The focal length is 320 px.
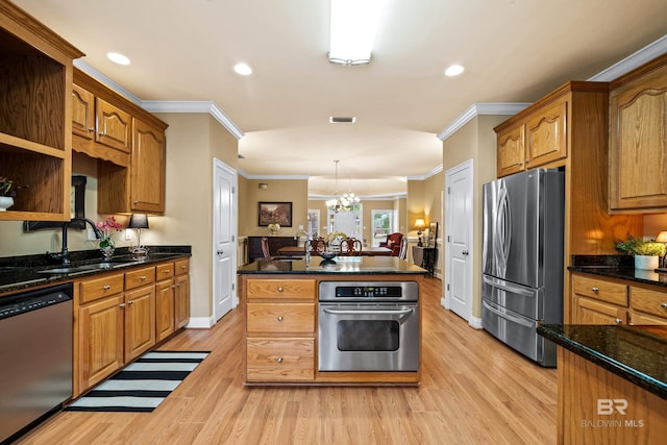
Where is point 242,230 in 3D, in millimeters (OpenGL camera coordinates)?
(-2433, -222, -8531)

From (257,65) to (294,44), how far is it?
503 mm

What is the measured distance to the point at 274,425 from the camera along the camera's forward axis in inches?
76.5

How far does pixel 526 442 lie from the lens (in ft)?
5.90

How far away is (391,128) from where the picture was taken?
187 inches

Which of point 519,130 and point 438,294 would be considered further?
point 438,294

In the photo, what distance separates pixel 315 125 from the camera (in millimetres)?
4629

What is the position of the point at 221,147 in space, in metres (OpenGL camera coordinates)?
(-1.49, 1.00, -4.24)

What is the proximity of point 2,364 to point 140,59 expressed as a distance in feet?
8.08

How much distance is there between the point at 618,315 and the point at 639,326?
1711 millimetres

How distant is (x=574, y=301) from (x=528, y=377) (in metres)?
0.75

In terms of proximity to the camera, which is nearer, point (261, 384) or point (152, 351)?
point (261, 384)

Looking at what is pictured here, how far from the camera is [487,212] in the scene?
360cm

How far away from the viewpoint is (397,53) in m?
2.71

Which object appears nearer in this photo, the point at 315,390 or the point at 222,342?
the point at 315,390

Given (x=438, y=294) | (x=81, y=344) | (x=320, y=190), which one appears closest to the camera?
(x=81, y=344)

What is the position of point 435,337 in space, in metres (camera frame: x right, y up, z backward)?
(1.12, -1.26, -3.52)

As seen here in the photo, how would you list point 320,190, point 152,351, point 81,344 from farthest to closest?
1. point 320,190
2. point 152,351
3. point 81,344

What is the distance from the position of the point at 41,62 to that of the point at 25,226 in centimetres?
122

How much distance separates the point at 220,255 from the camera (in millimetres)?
4129

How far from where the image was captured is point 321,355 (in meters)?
2.33

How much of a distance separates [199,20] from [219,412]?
2.70 m

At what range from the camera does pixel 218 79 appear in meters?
3.20
